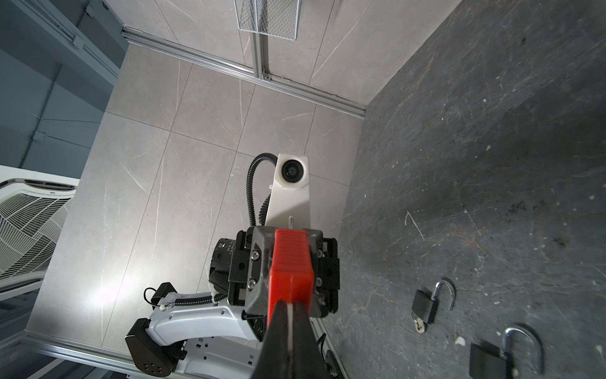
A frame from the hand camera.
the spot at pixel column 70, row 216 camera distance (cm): 73.4
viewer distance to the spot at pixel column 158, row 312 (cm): 34.3
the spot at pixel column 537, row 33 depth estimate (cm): 24.1
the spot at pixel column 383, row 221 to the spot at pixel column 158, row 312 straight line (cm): 44.8
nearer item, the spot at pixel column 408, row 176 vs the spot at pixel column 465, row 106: spot at pixel column 465, row 106
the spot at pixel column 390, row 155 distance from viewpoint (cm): 50.5
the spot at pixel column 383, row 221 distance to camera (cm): 45.9
